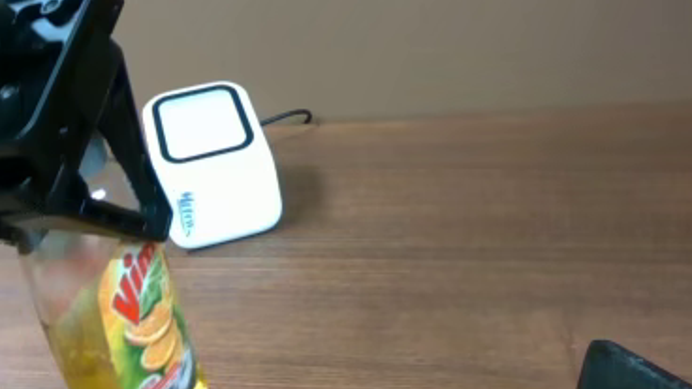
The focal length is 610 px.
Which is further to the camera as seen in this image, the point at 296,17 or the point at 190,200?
the point at 296,17

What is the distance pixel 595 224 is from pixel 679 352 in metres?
0.12

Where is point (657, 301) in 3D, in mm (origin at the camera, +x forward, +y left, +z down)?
(377, -178, 61)

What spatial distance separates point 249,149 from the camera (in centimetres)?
45.7

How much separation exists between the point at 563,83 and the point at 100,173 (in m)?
0.50

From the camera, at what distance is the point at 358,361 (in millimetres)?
352

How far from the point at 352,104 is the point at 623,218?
282 millimetres

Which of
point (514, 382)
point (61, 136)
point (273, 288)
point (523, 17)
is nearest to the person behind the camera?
point (61, 136)

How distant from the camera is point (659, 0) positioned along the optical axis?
0.56m

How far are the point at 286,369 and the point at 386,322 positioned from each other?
67 mm

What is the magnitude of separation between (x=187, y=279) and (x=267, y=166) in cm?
10.1

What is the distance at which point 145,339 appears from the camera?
23.8cm

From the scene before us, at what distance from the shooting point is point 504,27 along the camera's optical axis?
22.77 inches

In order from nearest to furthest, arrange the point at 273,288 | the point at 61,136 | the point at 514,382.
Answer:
1. the point at 61,136
2. the point at 514,382
3. the point at 273,288

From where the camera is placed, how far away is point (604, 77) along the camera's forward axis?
23.61 inches

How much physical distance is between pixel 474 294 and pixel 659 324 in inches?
3.91

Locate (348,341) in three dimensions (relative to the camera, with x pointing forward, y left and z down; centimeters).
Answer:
(36.8, 0.0, 8.5)

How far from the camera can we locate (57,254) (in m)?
0.22

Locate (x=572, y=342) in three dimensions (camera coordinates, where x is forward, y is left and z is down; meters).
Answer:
(0.354, -0.122, 0.080)

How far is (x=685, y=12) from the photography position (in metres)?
0.56

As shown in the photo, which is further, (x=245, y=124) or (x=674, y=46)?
(x=674, y=46)

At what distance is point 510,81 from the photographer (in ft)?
1.99

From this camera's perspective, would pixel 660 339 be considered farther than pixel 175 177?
No
